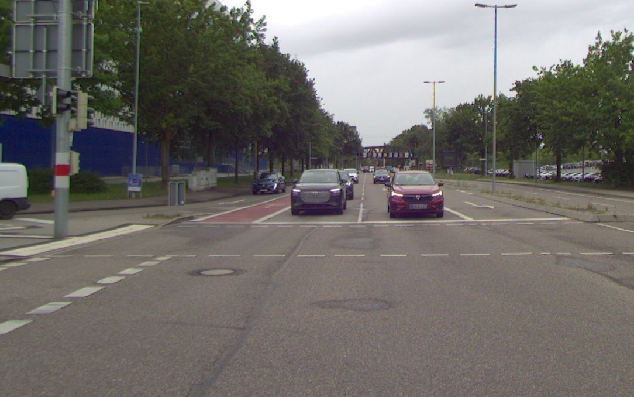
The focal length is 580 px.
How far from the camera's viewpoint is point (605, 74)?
4116 centimetres

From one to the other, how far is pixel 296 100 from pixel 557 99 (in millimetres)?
30453

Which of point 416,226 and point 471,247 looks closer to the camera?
point 471,247

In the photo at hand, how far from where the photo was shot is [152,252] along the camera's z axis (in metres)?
10.2

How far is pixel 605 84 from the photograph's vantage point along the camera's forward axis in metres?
43.2

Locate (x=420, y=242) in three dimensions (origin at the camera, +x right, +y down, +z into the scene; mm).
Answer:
(1999, 818, 10994)

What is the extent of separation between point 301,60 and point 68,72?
6255 centimetres

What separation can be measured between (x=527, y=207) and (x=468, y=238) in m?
8.97

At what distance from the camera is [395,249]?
1005 centimetres

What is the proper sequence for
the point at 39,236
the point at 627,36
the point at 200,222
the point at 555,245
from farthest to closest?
the point at 627,36, the point at 200,222, the point at 39,236, the point at 555,245

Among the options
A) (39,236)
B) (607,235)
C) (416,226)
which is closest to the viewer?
(607,235)

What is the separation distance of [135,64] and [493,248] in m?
27.6

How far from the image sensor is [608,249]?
9.71 metres

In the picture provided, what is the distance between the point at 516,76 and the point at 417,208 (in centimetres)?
4191

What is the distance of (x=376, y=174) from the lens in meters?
60.6

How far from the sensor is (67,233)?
43.2 feet

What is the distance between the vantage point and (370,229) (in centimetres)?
1344

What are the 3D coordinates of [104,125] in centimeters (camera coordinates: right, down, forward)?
(-2152, -731, 6135)

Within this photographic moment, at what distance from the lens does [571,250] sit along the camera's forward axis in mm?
9718

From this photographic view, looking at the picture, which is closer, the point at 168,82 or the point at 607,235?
the point at 607,235

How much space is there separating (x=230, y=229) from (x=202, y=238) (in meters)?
1.73

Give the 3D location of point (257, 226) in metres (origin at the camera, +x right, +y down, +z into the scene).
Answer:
(-1.44, 0.65, 14.65)
